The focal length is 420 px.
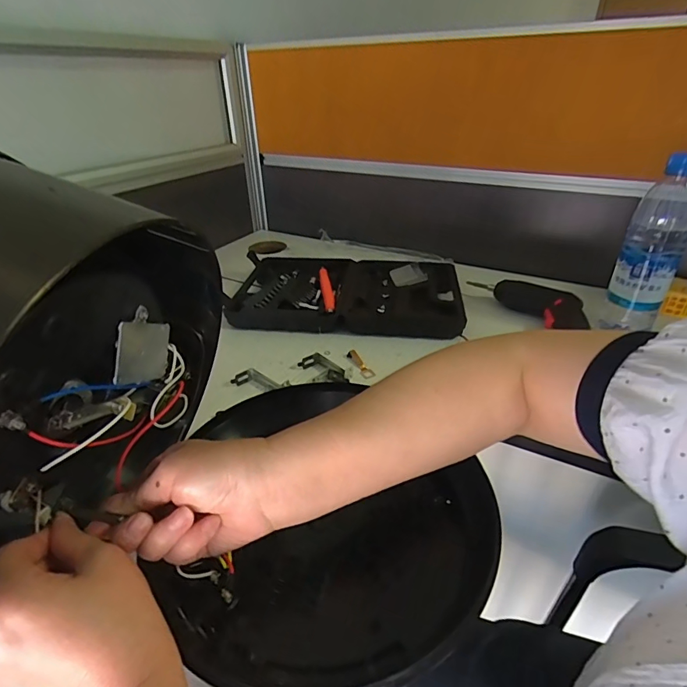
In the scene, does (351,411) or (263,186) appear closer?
(351,411)

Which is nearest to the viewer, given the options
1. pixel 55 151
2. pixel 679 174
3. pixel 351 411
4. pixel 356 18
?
pixel 351 411

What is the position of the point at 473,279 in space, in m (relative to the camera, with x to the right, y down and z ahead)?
(0.240, -0.119, 0.781)

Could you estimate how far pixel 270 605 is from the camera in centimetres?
28.0

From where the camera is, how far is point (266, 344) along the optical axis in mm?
568

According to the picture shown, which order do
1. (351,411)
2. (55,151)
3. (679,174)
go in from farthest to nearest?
(55,151), (679,174), (351,411)

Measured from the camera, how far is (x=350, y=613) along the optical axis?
282 millimetres

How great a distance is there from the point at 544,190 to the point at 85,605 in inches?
28.89

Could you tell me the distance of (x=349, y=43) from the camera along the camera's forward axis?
0.66 metres

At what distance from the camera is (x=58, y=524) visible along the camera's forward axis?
0.831 ft

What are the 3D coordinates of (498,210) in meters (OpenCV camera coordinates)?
(0.268, -0.230, 0.733)

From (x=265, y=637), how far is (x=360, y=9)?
0.80m

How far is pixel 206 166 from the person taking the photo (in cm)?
80.4

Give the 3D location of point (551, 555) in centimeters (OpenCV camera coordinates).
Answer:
(34.0, 34.7, 69.3)

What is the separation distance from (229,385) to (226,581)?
9.98 inches

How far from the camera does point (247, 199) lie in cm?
94.1

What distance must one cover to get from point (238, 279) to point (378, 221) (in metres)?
0.31

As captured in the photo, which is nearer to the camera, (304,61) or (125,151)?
(304,61)

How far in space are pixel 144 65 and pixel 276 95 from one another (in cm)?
24.3

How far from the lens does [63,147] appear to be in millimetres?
900

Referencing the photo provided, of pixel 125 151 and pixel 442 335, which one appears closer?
pixel 442 335

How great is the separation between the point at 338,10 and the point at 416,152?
0.893 feet

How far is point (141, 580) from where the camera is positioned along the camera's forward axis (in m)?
0.23
